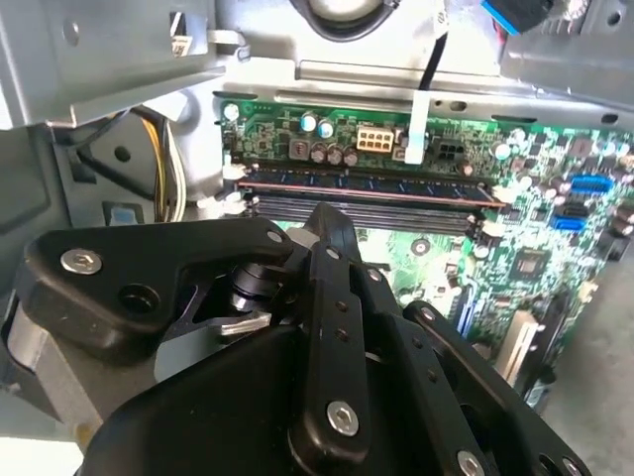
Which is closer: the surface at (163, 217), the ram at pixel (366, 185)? the ram at pixel (366, 185)
